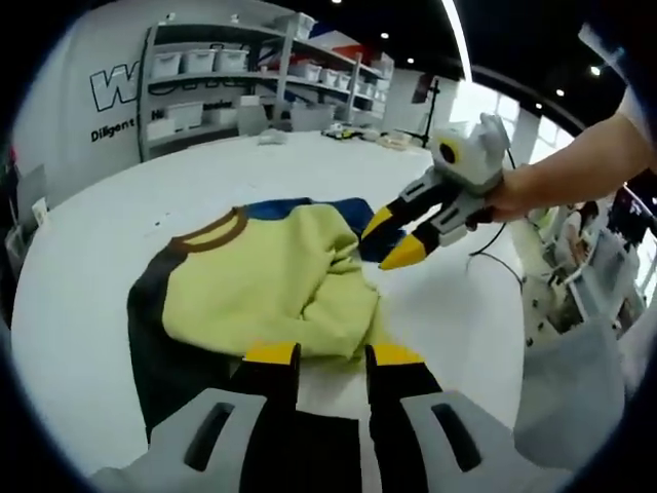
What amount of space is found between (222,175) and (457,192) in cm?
52.6

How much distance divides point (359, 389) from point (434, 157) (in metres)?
0.247

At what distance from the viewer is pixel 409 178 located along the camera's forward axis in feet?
2.314

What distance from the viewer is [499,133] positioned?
14.0cm

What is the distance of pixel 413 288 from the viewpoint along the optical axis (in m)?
0.273

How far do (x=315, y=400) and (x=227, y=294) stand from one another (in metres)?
0.140

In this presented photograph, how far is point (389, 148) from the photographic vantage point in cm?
117.4

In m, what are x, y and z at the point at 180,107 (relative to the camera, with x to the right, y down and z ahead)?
(-1.420, -1.289, 1.340)

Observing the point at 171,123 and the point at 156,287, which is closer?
the point at 156,287

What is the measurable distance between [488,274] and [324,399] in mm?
344

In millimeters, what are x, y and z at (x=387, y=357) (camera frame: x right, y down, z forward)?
(25, 51, 88)

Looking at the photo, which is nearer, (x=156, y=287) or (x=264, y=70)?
(x=156, y=287)

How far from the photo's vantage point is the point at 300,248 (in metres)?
0.262

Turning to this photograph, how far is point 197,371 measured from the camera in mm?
138

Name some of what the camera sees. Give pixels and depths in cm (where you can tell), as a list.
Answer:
- white round worktop (92, 257)
- brown collar (210, 230): 29.7 cm
- garment (267, 293): 22.5 cm

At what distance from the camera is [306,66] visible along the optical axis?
210.2 cm

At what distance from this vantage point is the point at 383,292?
0.854ft

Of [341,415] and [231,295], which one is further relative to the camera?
[231,295]
